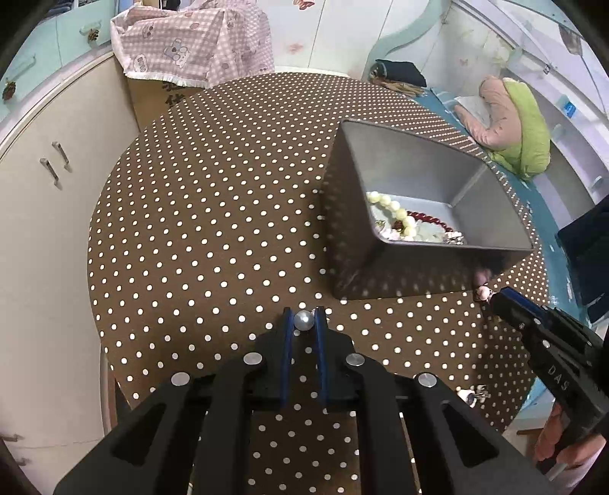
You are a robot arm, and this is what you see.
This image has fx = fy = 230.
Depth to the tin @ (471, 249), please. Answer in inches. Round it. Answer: Somewhere near 4 inches.
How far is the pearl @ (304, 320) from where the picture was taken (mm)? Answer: That's 127 millimeters.
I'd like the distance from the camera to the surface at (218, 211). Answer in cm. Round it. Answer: Around 17 centimeters.
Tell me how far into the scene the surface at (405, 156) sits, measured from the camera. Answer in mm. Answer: Looks like 157 millimeters.
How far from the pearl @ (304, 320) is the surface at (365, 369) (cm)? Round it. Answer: About 6 centimeters, straight-line.
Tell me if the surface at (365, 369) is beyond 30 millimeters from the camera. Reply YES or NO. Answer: YES
